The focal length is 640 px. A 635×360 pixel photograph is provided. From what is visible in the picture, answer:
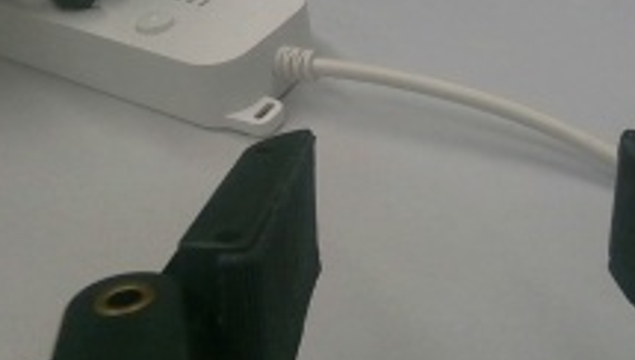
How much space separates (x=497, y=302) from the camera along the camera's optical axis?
191mm

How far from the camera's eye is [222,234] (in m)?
0.074

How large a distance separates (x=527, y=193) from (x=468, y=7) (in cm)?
13.5

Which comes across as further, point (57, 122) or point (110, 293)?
point (57, 122)

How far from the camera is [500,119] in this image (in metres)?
0.253

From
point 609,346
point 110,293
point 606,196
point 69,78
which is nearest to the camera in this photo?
point 110,293

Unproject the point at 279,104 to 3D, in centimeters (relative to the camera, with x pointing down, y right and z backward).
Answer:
(-3.0, -1.4, -25.4)

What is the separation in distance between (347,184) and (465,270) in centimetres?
5.5

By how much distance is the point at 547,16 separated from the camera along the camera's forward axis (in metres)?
0.309

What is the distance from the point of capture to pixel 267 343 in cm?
7.4

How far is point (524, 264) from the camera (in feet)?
0.658

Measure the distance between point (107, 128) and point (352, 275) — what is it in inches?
4.83

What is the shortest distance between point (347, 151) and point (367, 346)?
0.273 ft

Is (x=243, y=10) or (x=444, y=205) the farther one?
(x=243, y=10)

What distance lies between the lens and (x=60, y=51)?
10.96 inches

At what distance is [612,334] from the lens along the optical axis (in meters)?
0.180

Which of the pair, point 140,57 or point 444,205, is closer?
point 444,205

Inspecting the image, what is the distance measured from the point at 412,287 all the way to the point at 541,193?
0.063 metres

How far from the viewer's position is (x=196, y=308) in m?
0.072

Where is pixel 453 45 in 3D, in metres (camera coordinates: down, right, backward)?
(-0.063, 0.064, -0.293)

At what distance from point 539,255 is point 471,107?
0.079 metres

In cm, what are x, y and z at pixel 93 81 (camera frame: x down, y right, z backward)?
(-4.2, -9.2, -27.7)

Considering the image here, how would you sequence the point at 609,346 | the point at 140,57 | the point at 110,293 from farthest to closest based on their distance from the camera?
1. the point at 140,57
2. the point at 609,346
3. the point at 110,293
